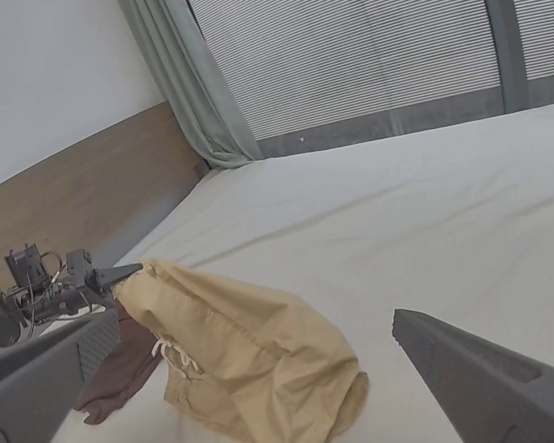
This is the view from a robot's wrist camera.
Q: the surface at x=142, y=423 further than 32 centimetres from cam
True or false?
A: True
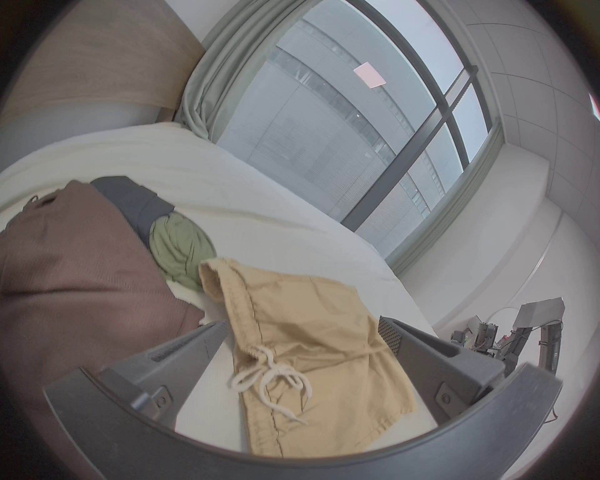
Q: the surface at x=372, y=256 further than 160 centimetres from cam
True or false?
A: False
